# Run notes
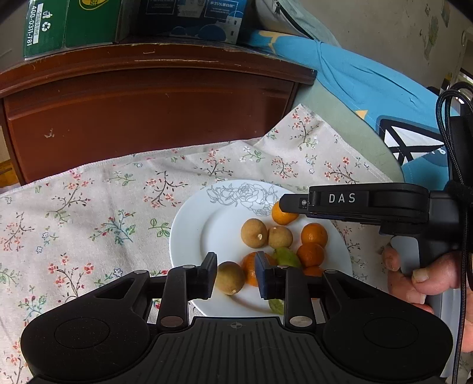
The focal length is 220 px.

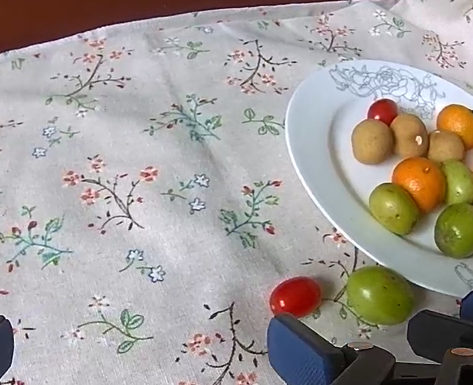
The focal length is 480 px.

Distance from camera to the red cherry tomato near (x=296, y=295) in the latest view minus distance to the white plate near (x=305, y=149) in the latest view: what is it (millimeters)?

Around -63 millimetres

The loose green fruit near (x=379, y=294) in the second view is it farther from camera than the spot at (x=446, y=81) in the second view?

No

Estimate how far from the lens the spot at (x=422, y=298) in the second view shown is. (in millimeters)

Around 237 millimetres

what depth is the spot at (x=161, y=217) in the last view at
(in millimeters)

Around 249 millimetres

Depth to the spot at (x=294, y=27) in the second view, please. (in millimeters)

Around 395 millimetres

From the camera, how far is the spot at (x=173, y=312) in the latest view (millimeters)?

Around 218 millimetres

